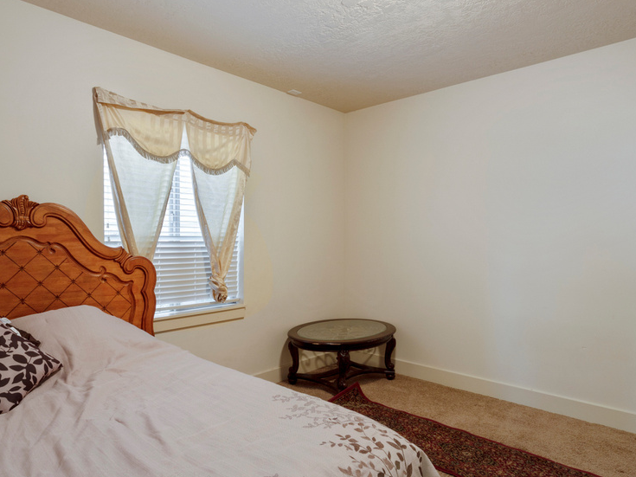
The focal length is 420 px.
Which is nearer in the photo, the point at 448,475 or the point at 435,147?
the point at 448,475

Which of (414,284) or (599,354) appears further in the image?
(414,284)

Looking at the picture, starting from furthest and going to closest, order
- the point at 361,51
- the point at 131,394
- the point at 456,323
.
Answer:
the point at 456,323 > the point at 361,51 > the point at 131,394

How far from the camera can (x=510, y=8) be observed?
96.3 inches

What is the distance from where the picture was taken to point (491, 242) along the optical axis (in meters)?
3.51

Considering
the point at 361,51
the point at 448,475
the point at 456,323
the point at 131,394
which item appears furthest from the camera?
the point at 456,323

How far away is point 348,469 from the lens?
1.22 metres

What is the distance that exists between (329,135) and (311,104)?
0.38 meters

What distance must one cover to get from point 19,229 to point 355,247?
2.99m

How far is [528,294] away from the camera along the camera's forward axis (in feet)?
11.0

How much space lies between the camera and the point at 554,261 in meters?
3.23

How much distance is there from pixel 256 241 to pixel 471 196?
72.3 inches

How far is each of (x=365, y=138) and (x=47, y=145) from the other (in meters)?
2.87

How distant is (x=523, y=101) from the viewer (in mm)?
3328

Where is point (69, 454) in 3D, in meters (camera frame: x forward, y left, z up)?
(1.20, 0.74, -0.65)

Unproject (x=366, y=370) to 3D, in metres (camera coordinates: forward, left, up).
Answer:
(3.82, -0.42, -1.19)

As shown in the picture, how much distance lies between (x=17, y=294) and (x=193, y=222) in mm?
1257

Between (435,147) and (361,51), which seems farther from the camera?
(435,147)

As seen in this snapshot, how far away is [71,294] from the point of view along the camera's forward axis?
233 centimetres

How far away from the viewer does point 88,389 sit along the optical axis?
5.49 ft

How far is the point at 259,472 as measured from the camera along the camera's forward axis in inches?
45.1

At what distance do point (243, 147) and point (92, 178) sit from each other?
1202mm

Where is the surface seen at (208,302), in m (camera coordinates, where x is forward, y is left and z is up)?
(3.20, 0.87, -0.50)
